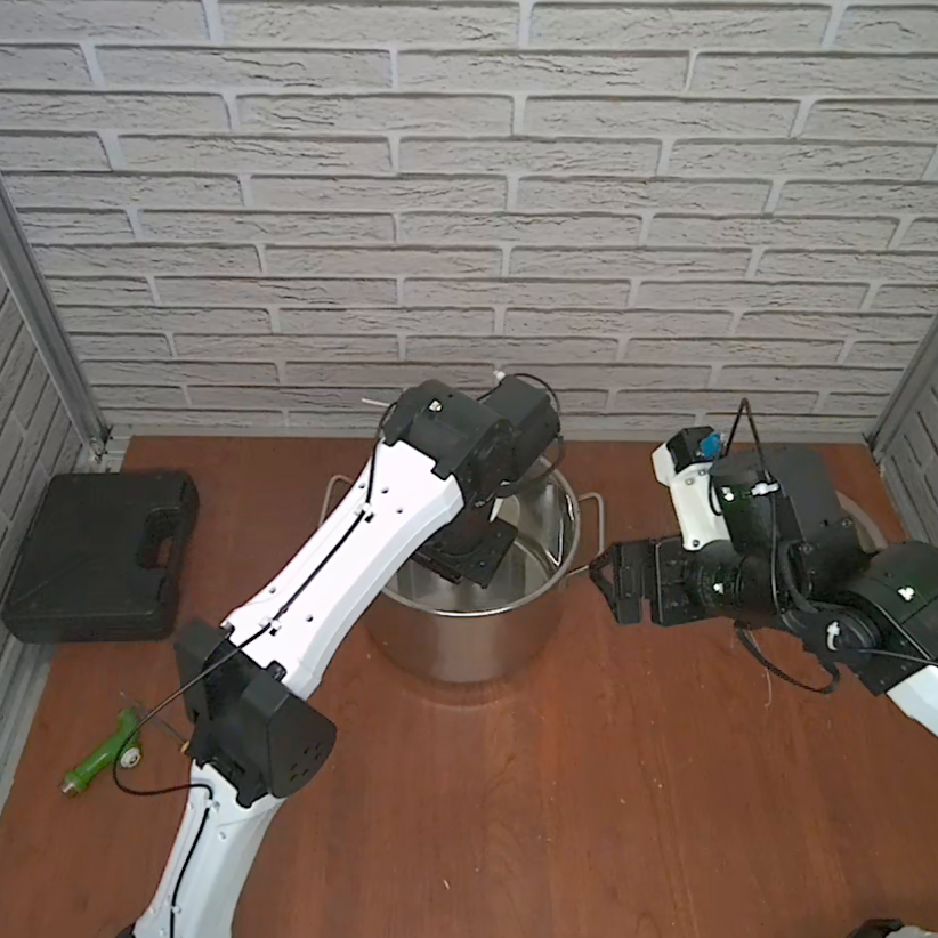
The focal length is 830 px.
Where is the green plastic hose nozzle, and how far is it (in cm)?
(108, 751), 89.6 cm
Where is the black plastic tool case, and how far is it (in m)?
(104, 552), 1.020 m
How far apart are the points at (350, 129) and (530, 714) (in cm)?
68.8
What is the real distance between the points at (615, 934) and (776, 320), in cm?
79.4
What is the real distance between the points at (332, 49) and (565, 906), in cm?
90.1
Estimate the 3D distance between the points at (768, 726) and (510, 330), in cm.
59.7
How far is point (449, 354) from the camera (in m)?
1.162
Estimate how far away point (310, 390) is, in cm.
120.6
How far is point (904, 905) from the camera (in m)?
0.828
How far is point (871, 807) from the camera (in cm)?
88.3
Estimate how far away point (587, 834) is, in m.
0.868
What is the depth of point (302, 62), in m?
0.862
